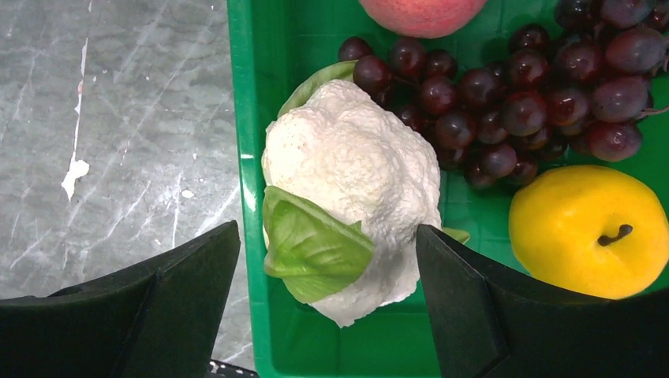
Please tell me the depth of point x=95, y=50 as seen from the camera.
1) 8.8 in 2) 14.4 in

1)

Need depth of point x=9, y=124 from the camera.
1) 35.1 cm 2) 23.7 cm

2)

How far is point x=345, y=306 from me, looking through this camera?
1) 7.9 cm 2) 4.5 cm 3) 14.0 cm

3)

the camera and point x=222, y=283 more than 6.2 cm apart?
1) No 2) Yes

2)

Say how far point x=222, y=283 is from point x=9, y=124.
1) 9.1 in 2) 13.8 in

1)

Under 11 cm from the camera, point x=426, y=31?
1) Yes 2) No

2)

